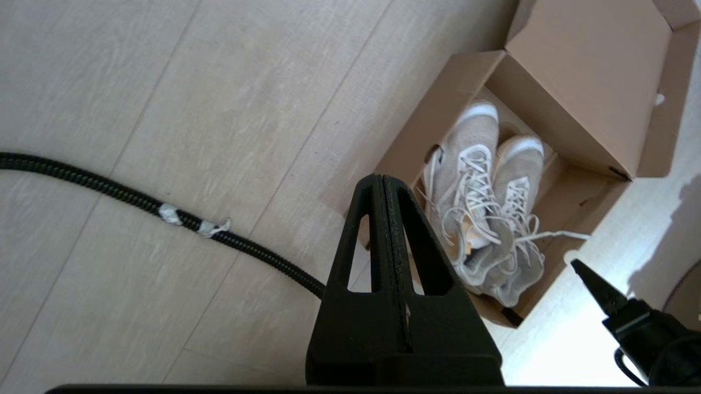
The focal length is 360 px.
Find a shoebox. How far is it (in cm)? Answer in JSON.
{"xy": [585, 78], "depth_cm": 49.9}
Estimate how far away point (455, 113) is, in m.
0.46
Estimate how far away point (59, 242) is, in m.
0.49
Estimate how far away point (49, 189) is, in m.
0.47
